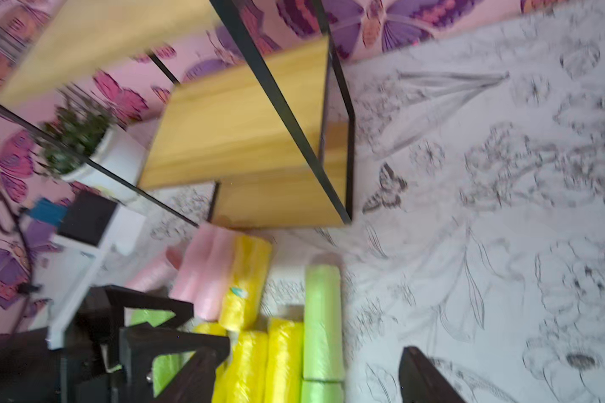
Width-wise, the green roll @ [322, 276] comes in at 1.9 inches.
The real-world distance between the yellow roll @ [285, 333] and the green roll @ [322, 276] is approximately 3.4 inches.
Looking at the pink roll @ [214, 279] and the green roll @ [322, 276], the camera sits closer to the green roll.
